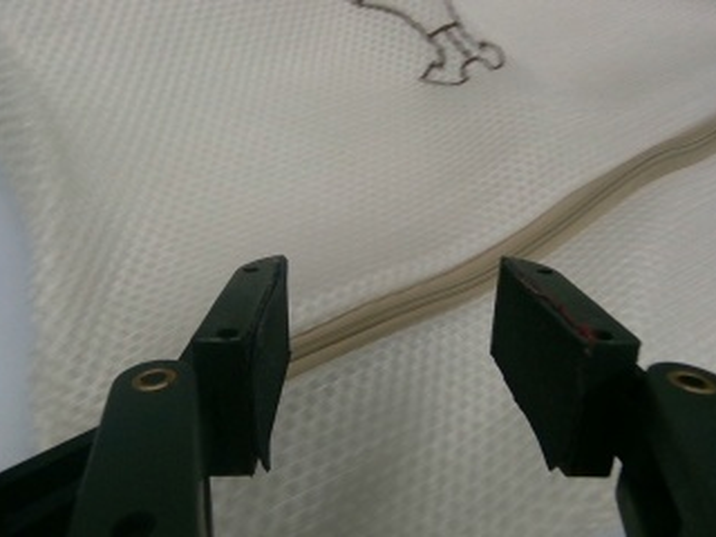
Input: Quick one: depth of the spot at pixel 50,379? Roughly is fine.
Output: I'd say 5 in.
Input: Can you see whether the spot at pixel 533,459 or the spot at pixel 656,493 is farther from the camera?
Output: The spot at pixel 533,459 is the farther one.
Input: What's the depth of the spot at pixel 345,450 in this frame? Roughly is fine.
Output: It's 5 in away.
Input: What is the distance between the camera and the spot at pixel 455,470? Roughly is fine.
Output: That's 6 in.
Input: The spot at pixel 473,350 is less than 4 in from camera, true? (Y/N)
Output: N
